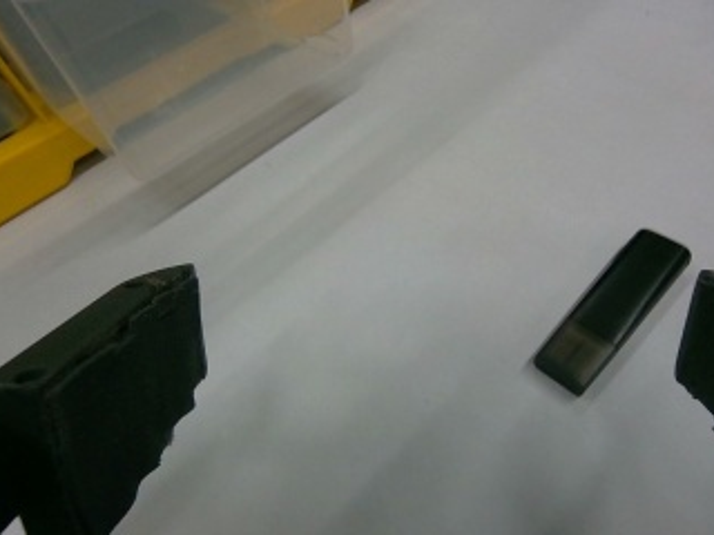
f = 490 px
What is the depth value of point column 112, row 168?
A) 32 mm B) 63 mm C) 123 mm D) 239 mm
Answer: D) 239 mm
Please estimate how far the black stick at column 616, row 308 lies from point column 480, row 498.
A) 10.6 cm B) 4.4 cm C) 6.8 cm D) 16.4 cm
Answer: C) 6.8 cm
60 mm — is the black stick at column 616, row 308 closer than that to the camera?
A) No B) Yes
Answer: A) No
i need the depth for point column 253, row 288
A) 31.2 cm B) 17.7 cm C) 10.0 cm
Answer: B) 17.7 cm
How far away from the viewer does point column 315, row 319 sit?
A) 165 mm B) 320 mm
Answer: A) 165 mm
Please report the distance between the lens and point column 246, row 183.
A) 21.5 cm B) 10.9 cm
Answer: A) 21.5 cm
